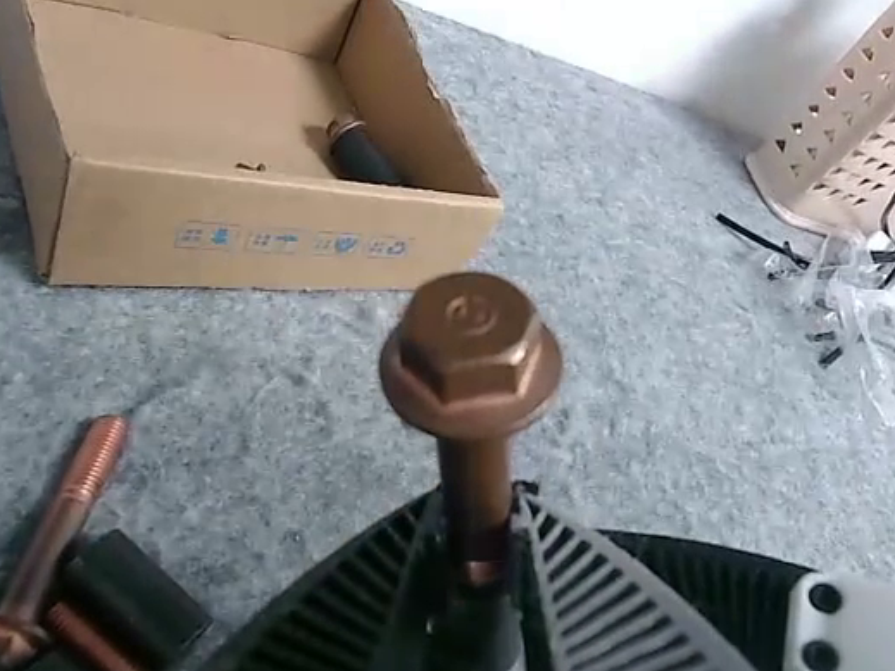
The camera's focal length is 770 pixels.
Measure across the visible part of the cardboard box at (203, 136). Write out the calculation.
Physical span ≈ 15.7 cm
Opposite edges: (11, 136), (463, 136)
Apparent span = 463 - 11 = 452 px
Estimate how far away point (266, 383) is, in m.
0.255
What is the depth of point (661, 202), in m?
0.484
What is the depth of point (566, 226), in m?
0.409
